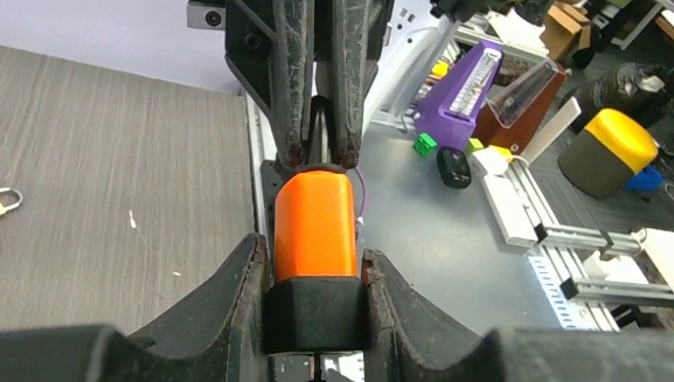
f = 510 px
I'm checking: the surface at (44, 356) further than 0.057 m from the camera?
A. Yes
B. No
B. No
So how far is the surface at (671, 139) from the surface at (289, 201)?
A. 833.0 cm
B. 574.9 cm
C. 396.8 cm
C. 396.8 cm
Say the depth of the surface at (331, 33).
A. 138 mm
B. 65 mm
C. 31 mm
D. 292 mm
A. 138 mm
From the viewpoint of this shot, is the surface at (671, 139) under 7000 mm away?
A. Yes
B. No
A. Yes
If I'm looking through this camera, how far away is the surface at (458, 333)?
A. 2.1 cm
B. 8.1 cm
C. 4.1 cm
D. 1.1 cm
B. 8.1 cm
